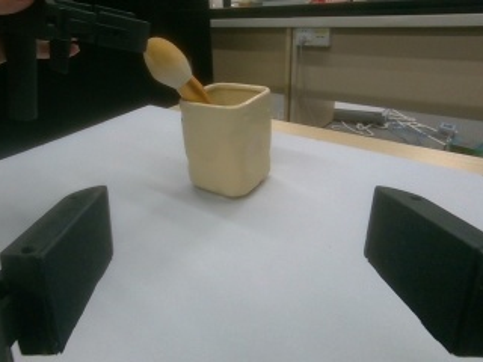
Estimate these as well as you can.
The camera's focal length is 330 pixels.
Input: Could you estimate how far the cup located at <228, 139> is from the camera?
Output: approximately 32.9 centimeters
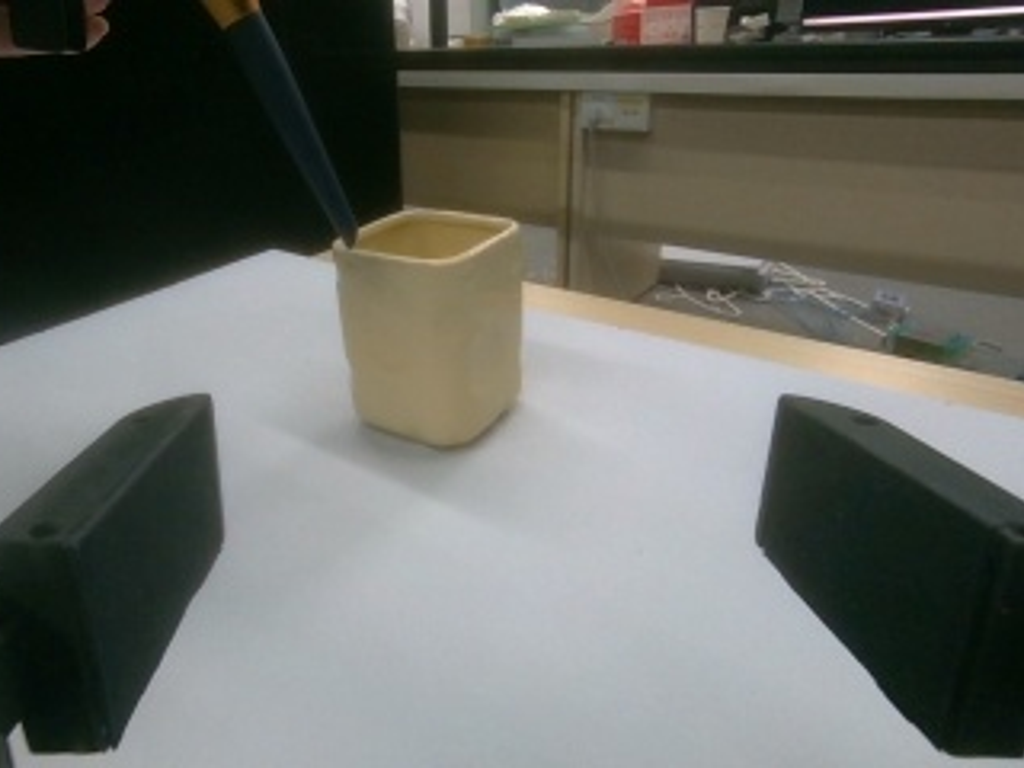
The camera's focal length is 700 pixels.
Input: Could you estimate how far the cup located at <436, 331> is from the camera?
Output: approximately 33.8 centimeters
